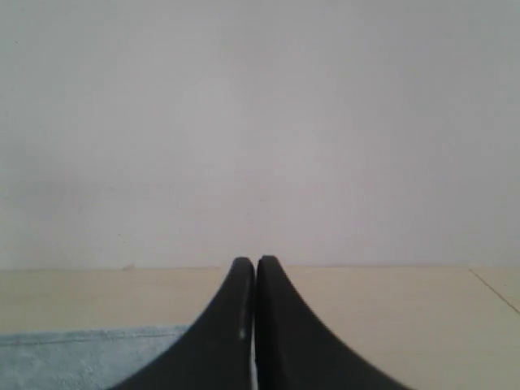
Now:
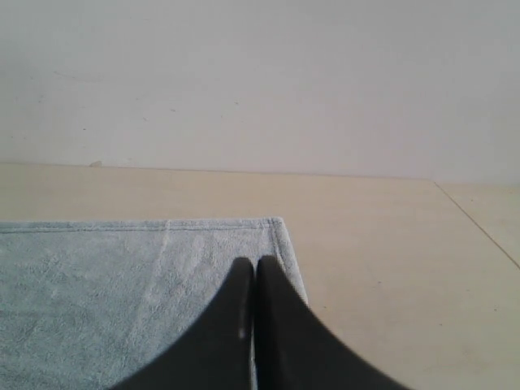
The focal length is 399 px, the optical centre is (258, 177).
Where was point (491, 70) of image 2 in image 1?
[506, 155]
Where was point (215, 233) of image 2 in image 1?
hidden
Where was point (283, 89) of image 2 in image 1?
[305, 185]
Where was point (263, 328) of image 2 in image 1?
on the gripper
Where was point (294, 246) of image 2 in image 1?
hidden
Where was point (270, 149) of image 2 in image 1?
[296, 243]
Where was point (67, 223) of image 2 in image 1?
[101, 331]
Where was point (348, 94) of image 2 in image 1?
[367, 186]
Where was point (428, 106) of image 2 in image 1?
[448, 193]
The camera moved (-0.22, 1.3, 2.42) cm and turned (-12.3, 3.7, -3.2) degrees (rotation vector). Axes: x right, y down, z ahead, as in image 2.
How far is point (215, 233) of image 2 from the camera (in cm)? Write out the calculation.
Same point in image 1: hidden, so can't triangulate
Estimated depth ≈ 52.0 cm
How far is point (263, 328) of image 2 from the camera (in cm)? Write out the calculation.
Same point in image 1: it moves with the camera, so can't triangulate
Estimated depth ≈ 8.9 cm
